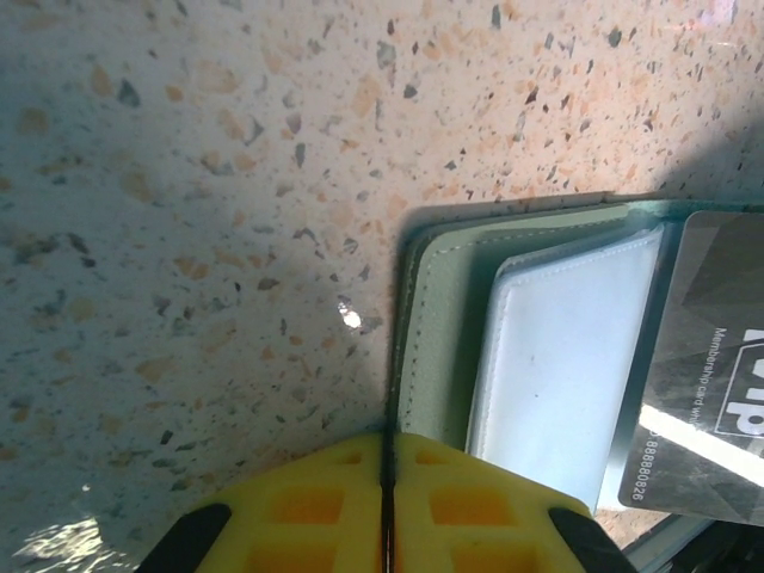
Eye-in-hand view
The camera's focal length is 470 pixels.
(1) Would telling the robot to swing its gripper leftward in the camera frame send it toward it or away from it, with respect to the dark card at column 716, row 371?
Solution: away from it
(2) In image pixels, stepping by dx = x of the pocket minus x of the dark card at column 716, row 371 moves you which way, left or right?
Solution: left
